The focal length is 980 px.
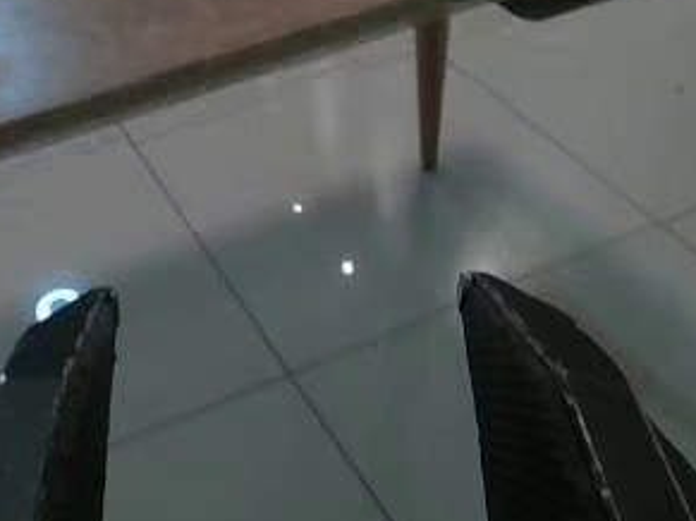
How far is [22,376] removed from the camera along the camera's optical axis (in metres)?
0.093

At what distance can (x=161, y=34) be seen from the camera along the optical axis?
32.1 centimetres

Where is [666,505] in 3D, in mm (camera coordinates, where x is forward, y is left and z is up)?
(78, -23, -18)

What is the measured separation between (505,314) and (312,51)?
0.244 m

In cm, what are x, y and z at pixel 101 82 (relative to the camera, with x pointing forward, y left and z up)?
(30.0, 7.8, 5.6)

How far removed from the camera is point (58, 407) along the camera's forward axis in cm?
8.3

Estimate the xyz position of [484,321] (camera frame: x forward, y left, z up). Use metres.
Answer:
(0.110, -0.015, -0.006)

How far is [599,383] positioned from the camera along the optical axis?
0.293 ft

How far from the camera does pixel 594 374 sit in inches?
3.56

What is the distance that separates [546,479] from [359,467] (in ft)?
3.085

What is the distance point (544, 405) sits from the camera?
89mm

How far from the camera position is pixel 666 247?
1260mm

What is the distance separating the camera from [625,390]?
4.09 inches

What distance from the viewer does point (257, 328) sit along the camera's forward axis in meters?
1.137
